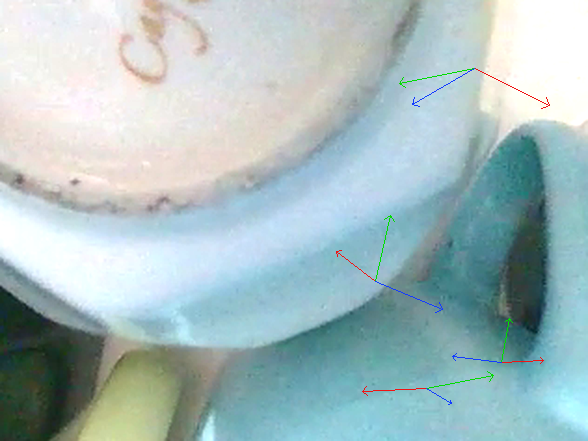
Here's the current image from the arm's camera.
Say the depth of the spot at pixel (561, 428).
71mm
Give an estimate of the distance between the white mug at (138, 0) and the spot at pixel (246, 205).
18mm
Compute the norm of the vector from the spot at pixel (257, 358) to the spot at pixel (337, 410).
32mm
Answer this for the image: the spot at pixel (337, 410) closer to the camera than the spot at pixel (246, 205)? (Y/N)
N
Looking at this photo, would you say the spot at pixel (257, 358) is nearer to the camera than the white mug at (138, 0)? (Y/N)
N
